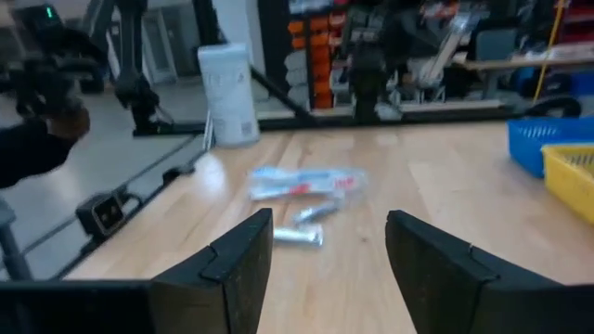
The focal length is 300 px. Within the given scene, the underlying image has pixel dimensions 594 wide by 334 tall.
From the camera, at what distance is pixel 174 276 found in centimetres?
5.9

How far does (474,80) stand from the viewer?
283.6cm

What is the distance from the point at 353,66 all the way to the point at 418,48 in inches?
12.50

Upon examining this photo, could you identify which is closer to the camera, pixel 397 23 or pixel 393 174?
pixel 397 23

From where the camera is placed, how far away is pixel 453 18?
41.3 cm

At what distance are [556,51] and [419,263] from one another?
264.1 centimetres

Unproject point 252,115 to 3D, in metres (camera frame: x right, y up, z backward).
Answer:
(-0.103, 0.119, -0.672)

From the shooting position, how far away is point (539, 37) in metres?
2.297

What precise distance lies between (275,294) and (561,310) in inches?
10.61

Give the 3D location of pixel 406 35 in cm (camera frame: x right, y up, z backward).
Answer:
(13.6, 16.8, -37.8)

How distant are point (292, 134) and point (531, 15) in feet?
9.376

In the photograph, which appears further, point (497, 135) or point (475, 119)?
point (475, 119)

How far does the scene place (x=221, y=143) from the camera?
677 mm

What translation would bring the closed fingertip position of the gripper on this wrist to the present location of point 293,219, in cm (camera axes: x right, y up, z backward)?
(-1.7, -4.6, -27.3)

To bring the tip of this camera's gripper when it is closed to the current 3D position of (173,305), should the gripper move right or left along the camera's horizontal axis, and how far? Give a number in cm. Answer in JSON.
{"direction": "left", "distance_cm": 2.7}

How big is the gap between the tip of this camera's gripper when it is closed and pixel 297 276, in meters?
0.216

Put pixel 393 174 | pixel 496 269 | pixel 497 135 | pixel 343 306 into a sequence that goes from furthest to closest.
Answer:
pixel 497 135 → pixel 393 174 → pixel 343 306 → pixel 496 269

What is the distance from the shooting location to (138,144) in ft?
10.361

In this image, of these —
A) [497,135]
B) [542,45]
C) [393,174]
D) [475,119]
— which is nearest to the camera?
[393,174]

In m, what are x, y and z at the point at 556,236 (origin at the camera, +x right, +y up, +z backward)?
(0.278, -0.073, -0.321)

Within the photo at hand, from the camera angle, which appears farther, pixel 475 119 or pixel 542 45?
pixel 542 45

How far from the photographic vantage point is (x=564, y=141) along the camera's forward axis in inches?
19.17

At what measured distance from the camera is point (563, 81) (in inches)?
124.17

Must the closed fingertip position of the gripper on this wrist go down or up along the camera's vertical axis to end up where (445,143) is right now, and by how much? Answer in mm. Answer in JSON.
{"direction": "up", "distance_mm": 67}

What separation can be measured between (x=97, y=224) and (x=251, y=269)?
0.389 metres

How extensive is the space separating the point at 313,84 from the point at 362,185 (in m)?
2.360

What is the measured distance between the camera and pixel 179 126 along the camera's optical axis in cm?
81.0
